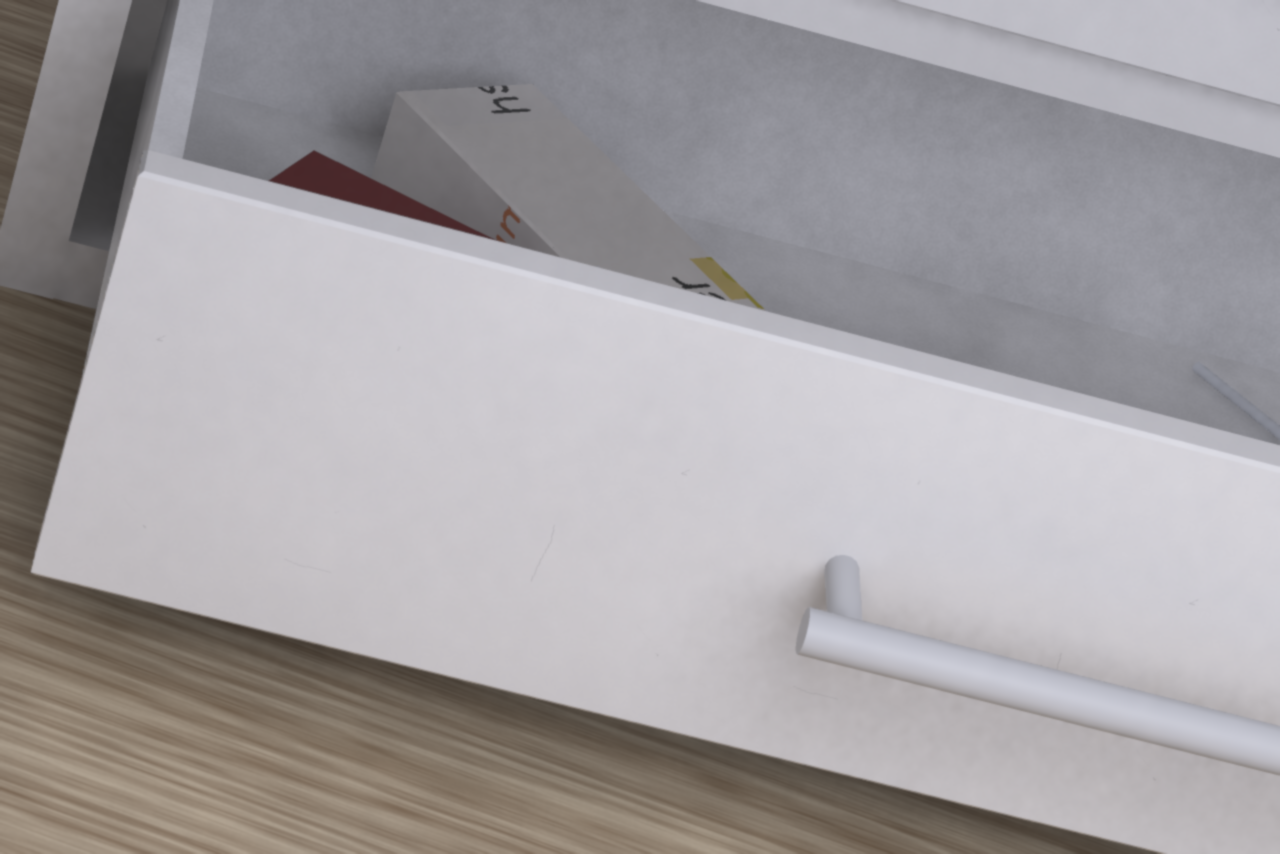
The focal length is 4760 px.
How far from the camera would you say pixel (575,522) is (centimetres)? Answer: 108.0 centimeters
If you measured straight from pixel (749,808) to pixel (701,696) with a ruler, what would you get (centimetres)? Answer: 3.8 centimeters
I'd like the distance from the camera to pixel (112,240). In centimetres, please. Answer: 122.1 centimeters
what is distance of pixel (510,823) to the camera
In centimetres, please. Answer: 109.3 centimeters
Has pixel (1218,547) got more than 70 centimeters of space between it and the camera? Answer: yes
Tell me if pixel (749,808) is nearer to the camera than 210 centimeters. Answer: yes
